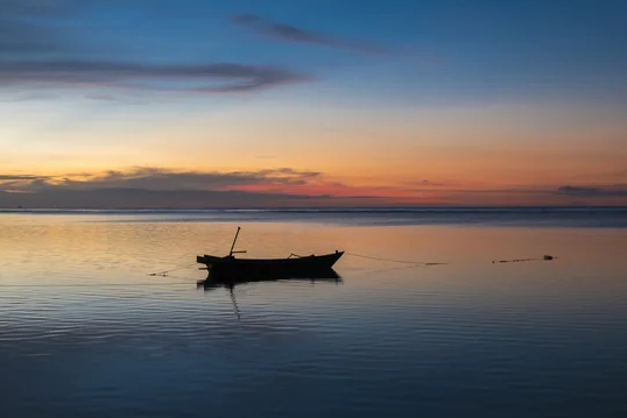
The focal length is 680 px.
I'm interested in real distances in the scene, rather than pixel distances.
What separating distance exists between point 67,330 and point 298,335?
6.80m

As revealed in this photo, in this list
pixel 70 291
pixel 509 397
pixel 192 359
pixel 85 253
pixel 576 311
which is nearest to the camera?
pixel 509 397

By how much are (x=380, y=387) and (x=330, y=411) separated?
179 centimetres

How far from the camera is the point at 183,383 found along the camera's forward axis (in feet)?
45.9

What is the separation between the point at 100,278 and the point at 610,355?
23385 millimetres

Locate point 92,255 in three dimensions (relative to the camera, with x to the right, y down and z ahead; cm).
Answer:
(-1487, 314, 4546)

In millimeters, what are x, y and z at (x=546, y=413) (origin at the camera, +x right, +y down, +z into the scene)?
(4133, 3649, 12102)

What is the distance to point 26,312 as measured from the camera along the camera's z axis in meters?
22.5

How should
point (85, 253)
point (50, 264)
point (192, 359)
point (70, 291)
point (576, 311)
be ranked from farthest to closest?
point (85, 253) > point (50, 264) > point (70, 291) > point (576, 311) > point (192, 359)

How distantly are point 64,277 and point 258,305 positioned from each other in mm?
12446

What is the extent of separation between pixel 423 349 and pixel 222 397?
591 cm

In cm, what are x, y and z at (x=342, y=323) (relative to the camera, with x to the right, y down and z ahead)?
(87, 350, 2077)

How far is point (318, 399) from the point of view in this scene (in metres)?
12.8

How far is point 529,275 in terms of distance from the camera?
33.7 m

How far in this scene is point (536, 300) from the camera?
25257 millimetres

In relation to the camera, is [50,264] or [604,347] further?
[50,264]

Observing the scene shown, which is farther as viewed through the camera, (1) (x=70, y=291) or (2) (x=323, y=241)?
(2) (x=323, y=241)

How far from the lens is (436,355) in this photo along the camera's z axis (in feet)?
53.3

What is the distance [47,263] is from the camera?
128 feet

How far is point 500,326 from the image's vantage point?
20.1 metres

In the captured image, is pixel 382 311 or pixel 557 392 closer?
pixel 557 392

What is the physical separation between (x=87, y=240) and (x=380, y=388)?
53551 mm

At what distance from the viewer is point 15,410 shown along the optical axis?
484 inches
